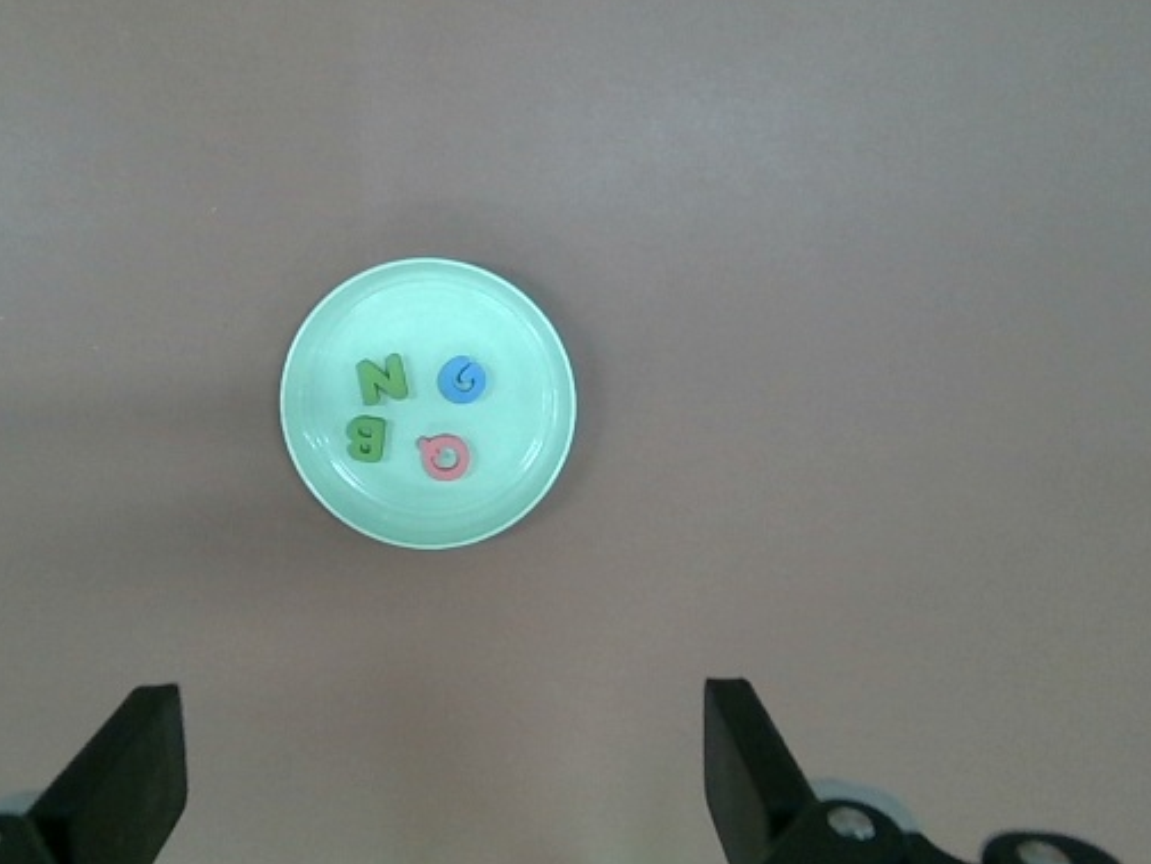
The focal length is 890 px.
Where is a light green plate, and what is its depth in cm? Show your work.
Location: (429, 395)
Endpoints: (324, 299), (532, 507)
Span in pixels = √((532 - 324)² + (507 - 299)²) = 294 px
Real span ≈ 19.8 cm
Distance from the camera = focal length · real span / span in pixels = 890 · 19.8 / 294 = 59.9 cm
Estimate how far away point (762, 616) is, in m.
0.633
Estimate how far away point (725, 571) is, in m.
0.629
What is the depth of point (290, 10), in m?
0.580
